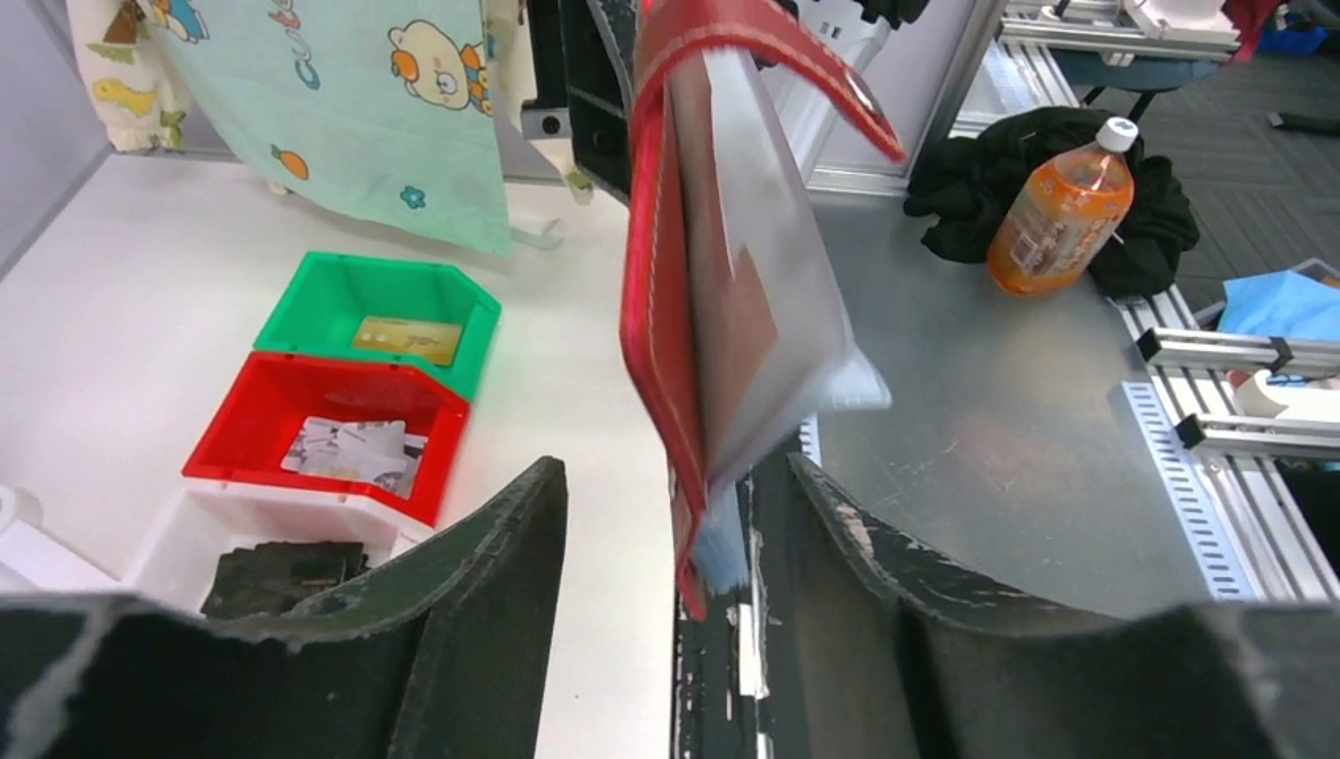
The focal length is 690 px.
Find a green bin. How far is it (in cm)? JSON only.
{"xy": [346, 288], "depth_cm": 67.1}
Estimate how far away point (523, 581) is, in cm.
8.4
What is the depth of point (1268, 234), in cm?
230.9
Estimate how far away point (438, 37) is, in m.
0.52
